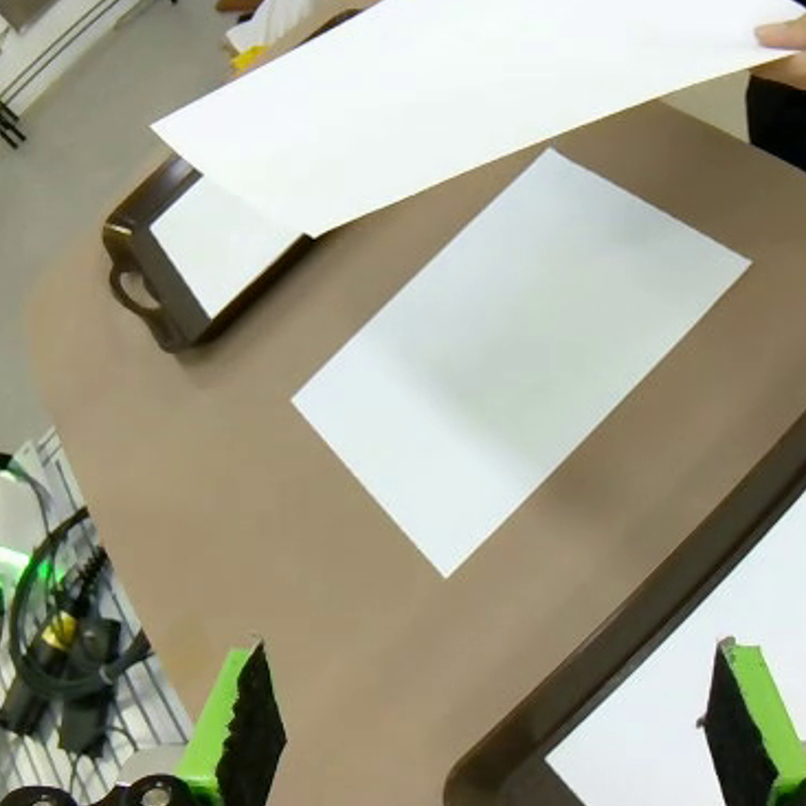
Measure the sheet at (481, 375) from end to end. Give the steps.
Actual size ≈ 29.3 cm
Edges: (367, 490), (650, 207)
Size in pixels = √((650 − 367)² + (490 − 207)²) = 400 px
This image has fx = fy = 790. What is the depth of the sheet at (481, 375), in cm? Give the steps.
Depth = focal length × actual size / size in pixels = 790 × 29.3 / 400 = 57.9 cm
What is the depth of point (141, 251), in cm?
78.3
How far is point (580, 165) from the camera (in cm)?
61.1
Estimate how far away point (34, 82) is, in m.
3.362
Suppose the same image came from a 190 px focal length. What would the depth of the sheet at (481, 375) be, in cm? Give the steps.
Depth = focal length × actual size / size in pixels = 190 × 29.3 / 400 = 13.9 cm
